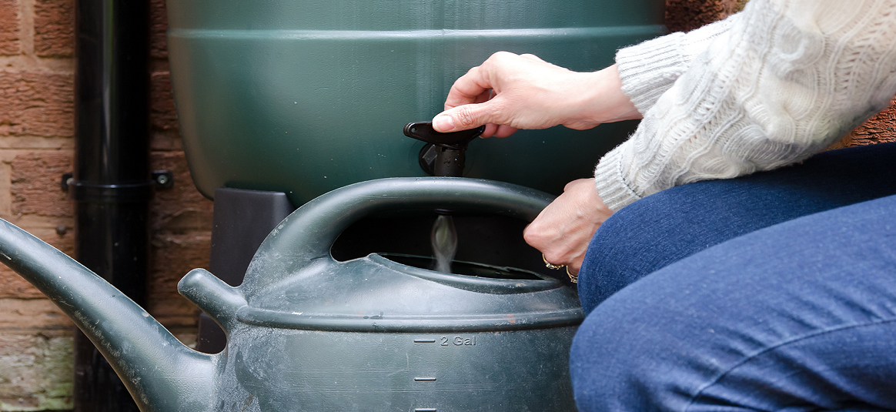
Operator: Range to the black tap handle at 441,137 (cm)? Roughly is fine. Reply in plain English.
Robot: The z-distance from the camera to the black tap handle at 441,137 is 82 centimeters.
Operator: Tell me the distance from the camera to the water butt tap at 442,148. (Unit: cm) Roughly is fine. Reply in plain English.
Robot: The picture puts the water butt tap at 442,148 at a depth of 84 centimeters.
Operator: Determine whether the surface at 48,131 or the surface at 171,352 is closer to the camera. Reply in plain English.
Robot: Between the surface at 48,131 and the surface at 171,352, the one closer to the camera is the surface at 171,352.
Operator: Along the viewing direction, how far away is the surface at 846,56 (cm)? Roughly is fine. Reply in plain English.
Robot: Along the camera's viewing axis, the surface at 846,56 is 56 centimeters out.
